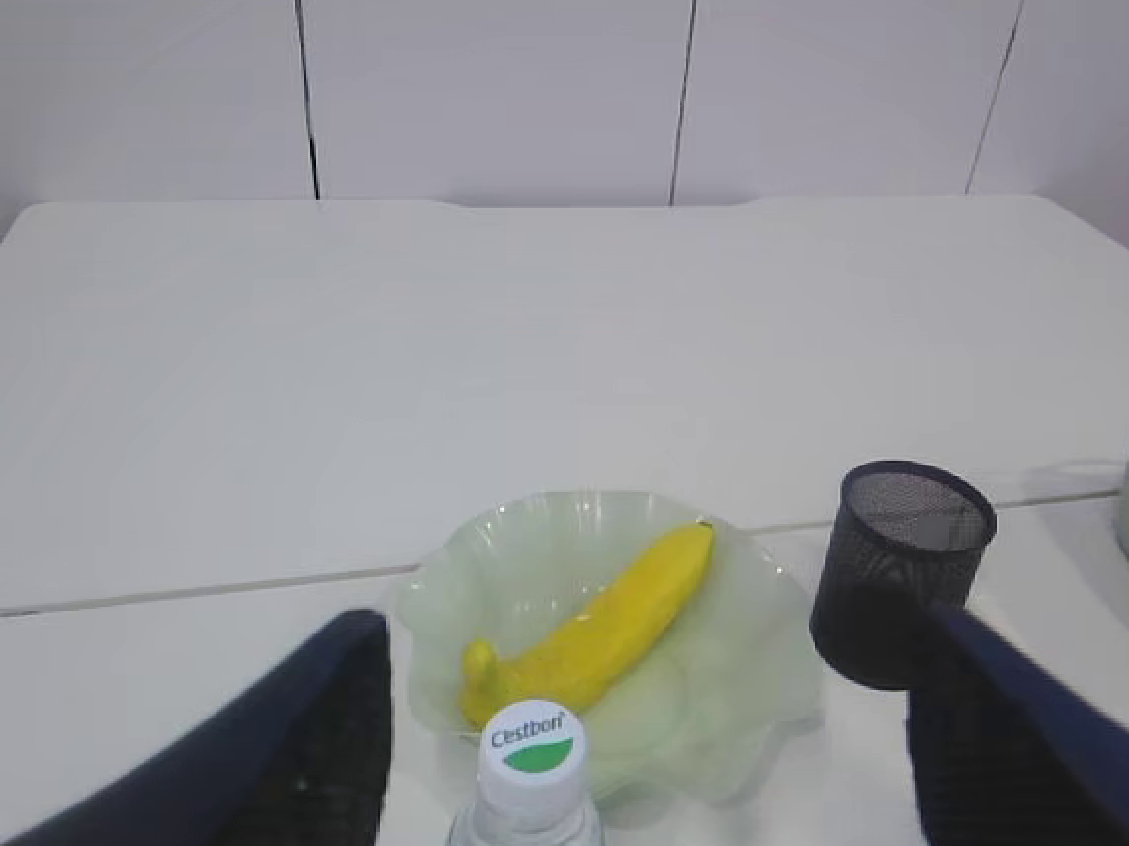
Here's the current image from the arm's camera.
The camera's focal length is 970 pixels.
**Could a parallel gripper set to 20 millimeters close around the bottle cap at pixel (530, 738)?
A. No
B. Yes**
A.

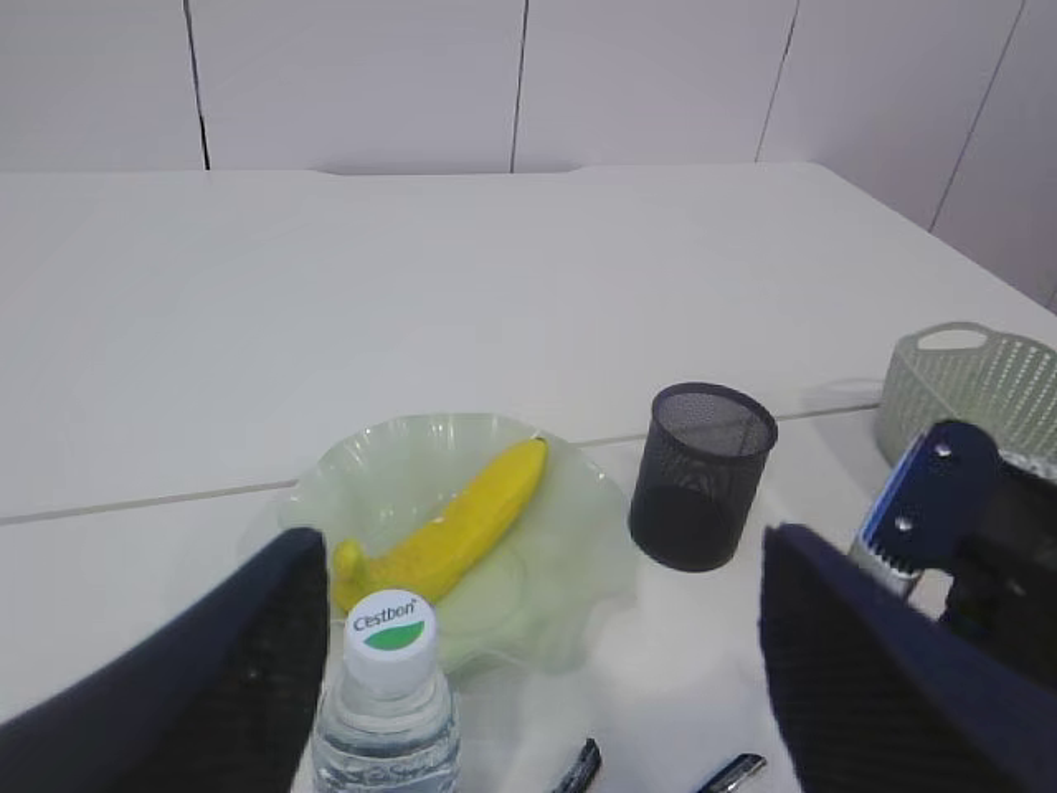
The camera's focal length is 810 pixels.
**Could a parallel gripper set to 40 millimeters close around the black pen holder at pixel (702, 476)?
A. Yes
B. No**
B.

